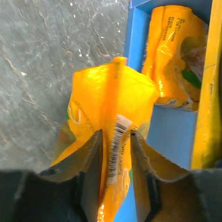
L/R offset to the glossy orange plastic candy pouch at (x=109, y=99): left 0.2 inches
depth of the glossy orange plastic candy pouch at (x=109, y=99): 5.9 inches
